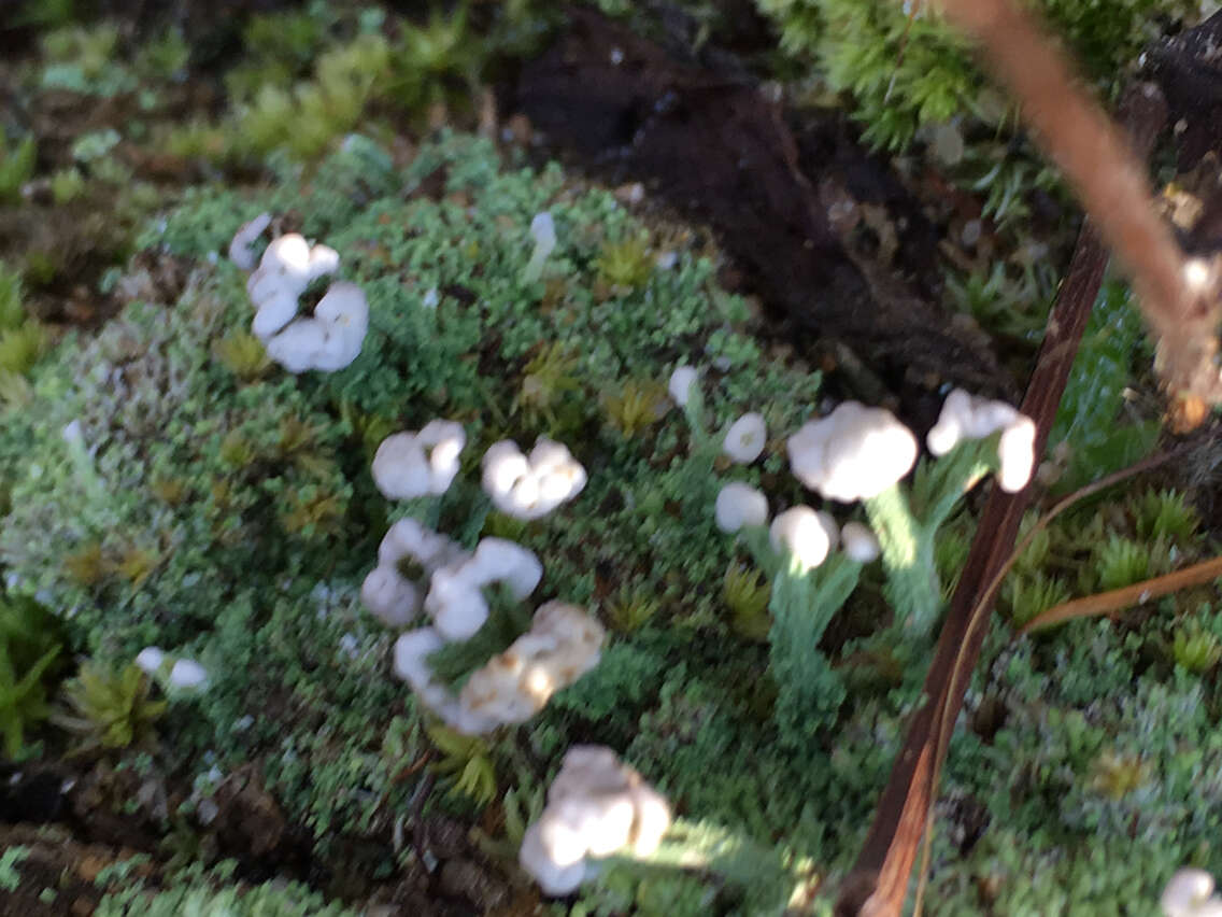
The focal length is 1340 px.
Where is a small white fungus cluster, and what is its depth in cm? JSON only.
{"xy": [468, 580], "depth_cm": 5.7}
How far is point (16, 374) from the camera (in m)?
0.079
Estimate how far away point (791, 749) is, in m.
0.064
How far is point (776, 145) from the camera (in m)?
0.081
